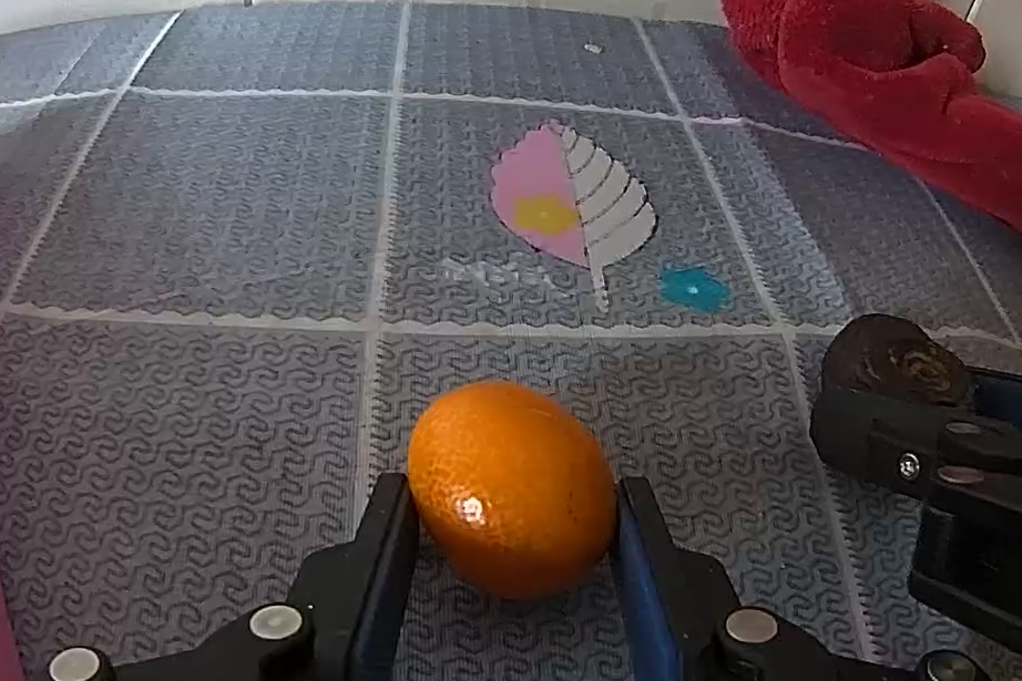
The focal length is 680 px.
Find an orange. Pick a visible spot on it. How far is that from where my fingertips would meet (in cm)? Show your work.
Where the fingertips would meet: pixel (509, 492), depth ≈ 13.1 cm
Orange: pixel (512, 484), depth ≈ 10.3 cm
Forward = object depth - fingertip depth = 10.3 - 13.1 = -2.8 cm
Right of the fingertips ≈ 0.1 cm
Down from the fingertips ≈ -0.9 cm
Distance = √(forward² + right² + down²) = √((-2.8)² + 0.1² + (-0.9)²) = 2.9 cm
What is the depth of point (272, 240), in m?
0.17
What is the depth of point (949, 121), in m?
0.20
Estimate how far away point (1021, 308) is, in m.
0.20
